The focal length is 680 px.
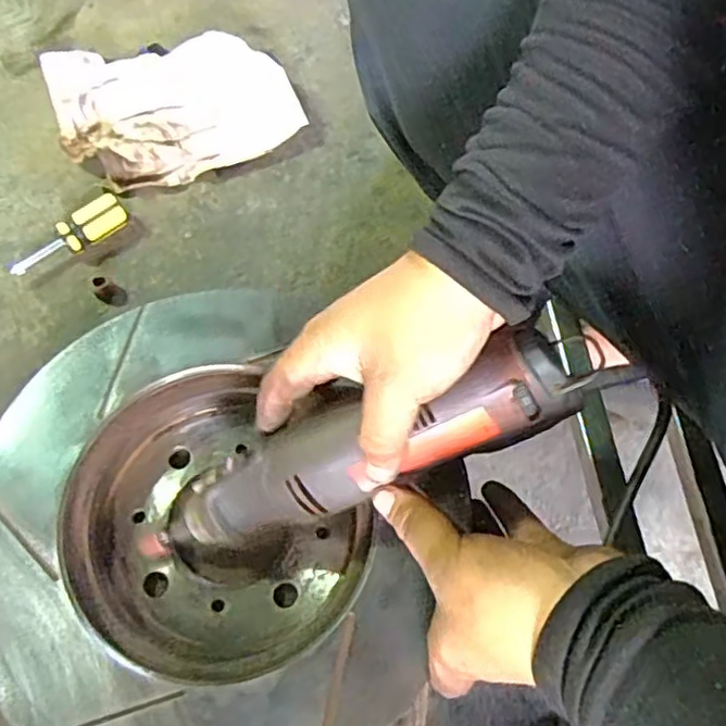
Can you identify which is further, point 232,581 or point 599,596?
point 232,581

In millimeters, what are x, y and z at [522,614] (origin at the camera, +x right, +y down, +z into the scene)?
(56, 88, 239)

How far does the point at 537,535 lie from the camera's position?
1.053 feet

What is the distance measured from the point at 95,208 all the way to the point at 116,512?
19.8cm

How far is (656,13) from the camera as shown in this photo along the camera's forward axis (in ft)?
0.835

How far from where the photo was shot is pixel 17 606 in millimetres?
328

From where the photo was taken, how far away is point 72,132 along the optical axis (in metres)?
0.484

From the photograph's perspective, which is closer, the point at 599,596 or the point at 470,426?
the point at 599,596

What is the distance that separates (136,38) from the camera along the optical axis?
540mm

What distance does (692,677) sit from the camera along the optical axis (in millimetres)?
203

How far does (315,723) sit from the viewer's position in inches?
12.31

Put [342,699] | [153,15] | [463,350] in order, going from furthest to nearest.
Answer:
[153,15], [342,699], [463,350]

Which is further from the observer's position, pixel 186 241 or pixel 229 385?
pixel 186 241

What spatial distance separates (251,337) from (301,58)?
265 mm

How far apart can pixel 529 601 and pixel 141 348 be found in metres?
0.247

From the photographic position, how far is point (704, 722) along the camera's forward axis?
19.4cm

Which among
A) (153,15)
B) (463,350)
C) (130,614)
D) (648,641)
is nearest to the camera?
(648,641)

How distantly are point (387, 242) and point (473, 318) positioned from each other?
0.645 ft

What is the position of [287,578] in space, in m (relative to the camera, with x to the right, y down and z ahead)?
(-0.042, 0.119, 0.375)

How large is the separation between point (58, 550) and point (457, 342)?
22.6 centimetres

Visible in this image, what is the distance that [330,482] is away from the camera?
0.319 metres

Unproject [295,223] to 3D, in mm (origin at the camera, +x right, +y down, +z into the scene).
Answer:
(-47, -97, 472)

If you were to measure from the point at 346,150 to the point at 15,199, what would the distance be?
233 millimetres
